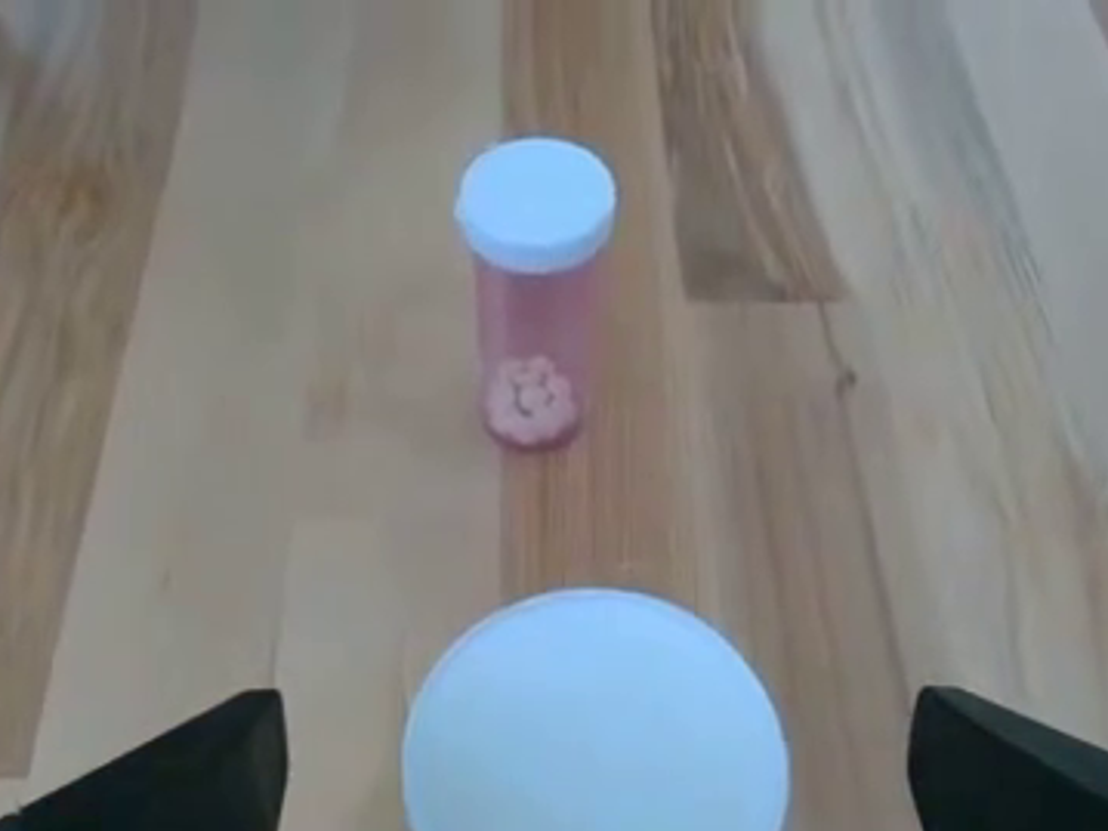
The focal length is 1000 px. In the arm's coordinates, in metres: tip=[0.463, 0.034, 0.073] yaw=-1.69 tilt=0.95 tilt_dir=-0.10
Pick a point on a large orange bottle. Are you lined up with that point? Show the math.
Large orange bottle: pixel (594, 792)
Going straight down, the gripper lands at: (597, 760)
Gap right in the image ≈ -0.001 m
Gap up in the image ≈ -0.004 m
Image right, in the arm's axes = (cos(yaw), sin(yaw)) = (cos(-1.69), sin(-1.69)) = (-0.119, -0.993)
Image up, in the arm's axes = (-sin(yaw), cos(yaw)) = (0.993, -0.119)
Move = gap right * image right + gap up * image up = -0.001 * (-0.119, -0.993) + (-0.004) * (0.993, -0.119) = (-0.004, 0.001) m
Target = tip + move = (0.463, 0.034) + (-0.004, 0.001) = (0.459, 0.035) m
Distance to move = sqrt((-0.004)^2 + 0.001^2) = 0.004 m
Lined up (within 0.02 m)? 0.004 < 0.02, so yes
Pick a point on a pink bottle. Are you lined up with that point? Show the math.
Pink bottle: pixel (535, 295)
Going straight down, the gripper lands at: (597, 760)
Gap right in the image ≈ -0.006 m
Gap up in the image ≈ 0.090 m
Image right, in the arm's axes = (cos(yaw), sin(yaw)) = (cos(-1.69), sin(-1.69)) = (-0.119, -0.993)
Image up, in the arm's axes = (-sin(yaw), cos(yaw)) = (0.993, -0.119)
Move = gap right * image right + gap up * image up = -0.006 * (-0.119, -0.993) + 0.090 * (0.993, -0.119) = (0.090, -0.005) m
Target = tip + move = (0.463, 0.034) + (0.090, -0.005) = (0.553, 0.029) m
Distance to move = sqrt(0.090^2 + (-0.005)^2) = 0.090 m
Lined up (within 0.02 m)? 0.090 >= 0.02, so no
